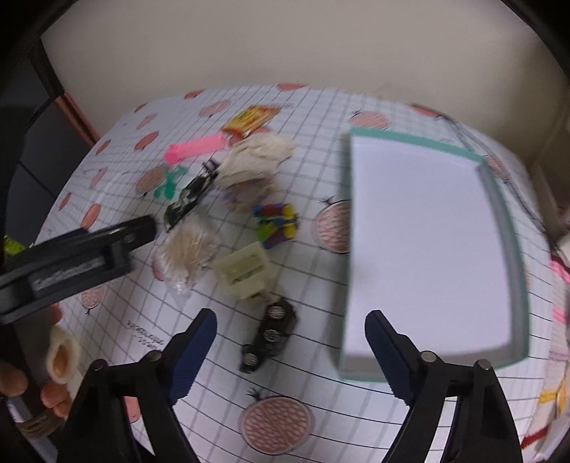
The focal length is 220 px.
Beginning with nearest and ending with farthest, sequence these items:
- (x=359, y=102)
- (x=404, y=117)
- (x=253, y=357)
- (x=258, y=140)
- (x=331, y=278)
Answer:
1. (x=253, y=357)
2. (x=331, y=278)
3. (x=258, y=140)
4. (x=404, y=117)
5. (x=359, y=102)

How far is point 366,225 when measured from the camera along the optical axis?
22.2 centimetres

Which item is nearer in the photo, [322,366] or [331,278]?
[322,366]

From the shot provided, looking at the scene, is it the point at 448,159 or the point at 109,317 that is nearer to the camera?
the point at 109,317

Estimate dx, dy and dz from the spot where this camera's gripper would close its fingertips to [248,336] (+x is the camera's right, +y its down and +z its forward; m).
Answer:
(-0.039, 0.043, 0.063)

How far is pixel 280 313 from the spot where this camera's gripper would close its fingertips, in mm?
40

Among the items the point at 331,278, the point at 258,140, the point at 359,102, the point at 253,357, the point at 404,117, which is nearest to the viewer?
the point at 253,357

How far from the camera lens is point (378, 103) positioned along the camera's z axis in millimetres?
329

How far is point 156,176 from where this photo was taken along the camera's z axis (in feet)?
1.030

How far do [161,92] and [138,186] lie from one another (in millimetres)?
516

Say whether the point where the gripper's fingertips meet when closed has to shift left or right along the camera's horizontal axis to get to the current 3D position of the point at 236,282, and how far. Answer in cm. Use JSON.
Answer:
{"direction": "left", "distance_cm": 4.9}

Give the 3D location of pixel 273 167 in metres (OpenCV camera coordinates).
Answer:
(-0.016, -0.093, 0.234)

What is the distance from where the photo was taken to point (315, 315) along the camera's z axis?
0.194 m

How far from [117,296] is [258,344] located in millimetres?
219

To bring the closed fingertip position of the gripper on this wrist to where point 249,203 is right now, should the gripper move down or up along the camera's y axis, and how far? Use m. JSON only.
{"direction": "up", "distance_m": 0.085}

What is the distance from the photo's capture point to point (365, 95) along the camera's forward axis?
34.4 cm

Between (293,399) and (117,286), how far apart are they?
26.4 cm

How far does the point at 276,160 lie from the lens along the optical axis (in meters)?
0.248

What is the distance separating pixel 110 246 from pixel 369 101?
1.491ft

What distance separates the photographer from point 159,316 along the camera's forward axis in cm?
21.0

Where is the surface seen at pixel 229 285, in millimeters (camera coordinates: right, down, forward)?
(-53, 32, 195)

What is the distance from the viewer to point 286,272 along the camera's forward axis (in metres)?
0.214

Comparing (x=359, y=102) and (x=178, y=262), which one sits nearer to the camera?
(x=178, y=262)

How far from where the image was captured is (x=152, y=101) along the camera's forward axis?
0.529m

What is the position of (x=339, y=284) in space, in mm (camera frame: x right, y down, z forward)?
(49, 32, 202)

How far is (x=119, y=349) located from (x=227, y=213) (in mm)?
227

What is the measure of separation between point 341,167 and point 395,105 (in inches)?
9.32
